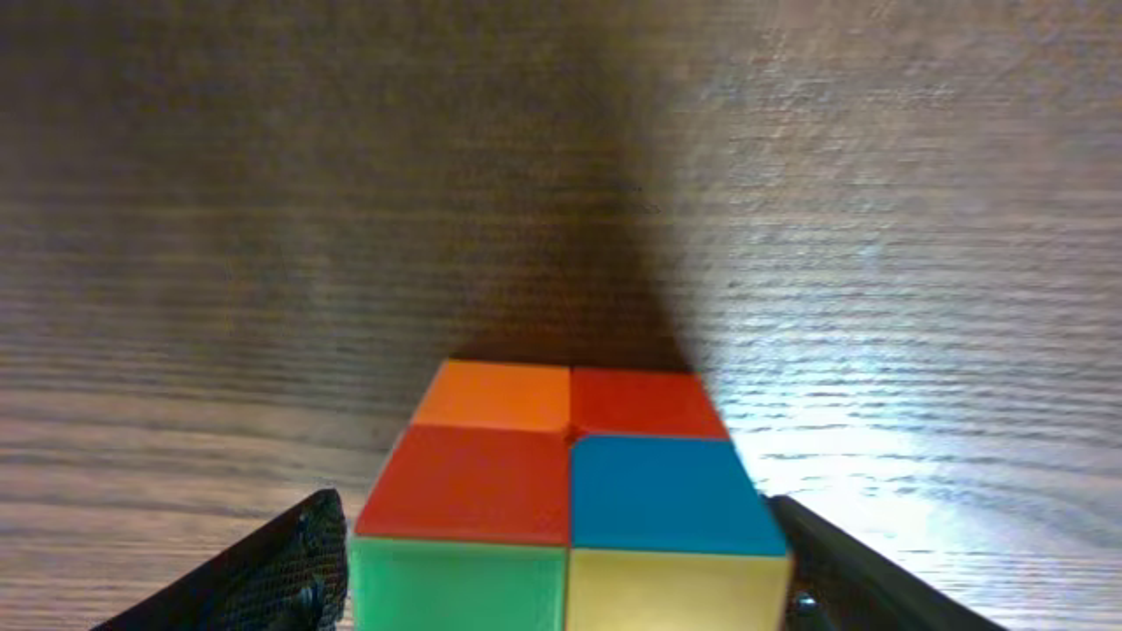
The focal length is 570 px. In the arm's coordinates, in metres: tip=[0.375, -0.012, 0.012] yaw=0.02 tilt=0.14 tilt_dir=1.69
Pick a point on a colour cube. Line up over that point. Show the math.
Colour cube: pixel (567, 516)
Spot straight below the gripper: (557, 450)
Gap right in the image: about 0.002 m
Gap up in the image: about 0.018 m (measured in the arm's xy plane; from this camera angle, the point appears below the landing spot)
Image right, in the arm's axes = (cos(yaw), sin(yaw)) = (cos(0.02), sin(0.02)) = (1.000, 0.020)
Image up, in the arm's axes = (-sin(yaw), cos(yaw)) = (-0.020, 1.000)
Move = gap right * image right + gap up * image up = 0.002 * (1.000, 0.020) + 0.018 * (-0.020, 1.000) = (0.002, 0.018) m
Target = tip + move = (0.375, -0.012) + (0.002, 0.018) = (0.377, 0.006) m
Length of the move = sqrt(0.002^2 + 0.018^2) = 0.018 m
Already lined up (within 0.02 m)? 0.018 < 0.02, so yes
